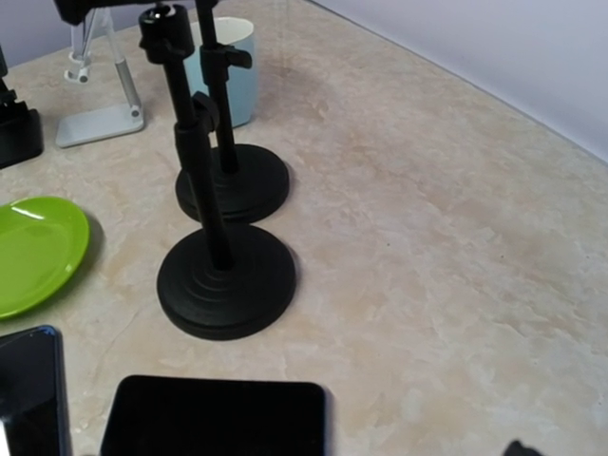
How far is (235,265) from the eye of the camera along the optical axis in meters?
0.38

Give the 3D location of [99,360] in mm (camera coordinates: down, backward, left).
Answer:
(100, -345, 152)

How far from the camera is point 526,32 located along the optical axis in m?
0.55

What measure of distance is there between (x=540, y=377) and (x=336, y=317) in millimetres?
159

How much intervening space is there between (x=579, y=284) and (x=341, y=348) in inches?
8.48

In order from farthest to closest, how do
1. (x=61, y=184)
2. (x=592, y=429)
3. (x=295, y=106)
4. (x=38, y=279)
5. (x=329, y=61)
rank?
(x=329, y=61)
(x=295, y=106)
(x=61, y=184)
(x=38, y=279)
(x=592, y=429)

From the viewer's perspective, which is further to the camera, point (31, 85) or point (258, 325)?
point (31, 85)

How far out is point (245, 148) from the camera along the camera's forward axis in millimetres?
500

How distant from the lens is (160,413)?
0.31 meters

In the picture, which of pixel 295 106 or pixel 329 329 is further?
pixel 295 106

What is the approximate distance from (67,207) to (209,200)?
20.0cm

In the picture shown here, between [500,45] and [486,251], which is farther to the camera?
[500,45]

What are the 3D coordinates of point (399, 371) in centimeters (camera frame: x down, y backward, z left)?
(10.2, -33.4, -7.1)

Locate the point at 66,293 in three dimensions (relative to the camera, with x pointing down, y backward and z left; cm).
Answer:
(5.6, -39.1, 20.0)

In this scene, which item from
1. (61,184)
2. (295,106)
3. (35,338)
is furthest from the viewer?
(295,106)

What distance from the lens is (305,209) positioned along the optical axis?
456mm

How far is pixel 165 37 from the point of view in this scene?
240 millimetres

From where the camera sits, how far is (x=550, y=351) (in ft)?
1.11

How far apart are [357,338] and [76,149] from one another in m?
0.40

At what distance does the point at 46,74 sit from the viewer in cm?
69.9

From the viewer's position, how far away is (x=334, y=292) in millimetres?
387

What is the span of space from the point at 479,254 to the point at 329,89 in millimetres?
312

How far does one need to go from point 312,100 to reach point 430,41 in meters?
0.24
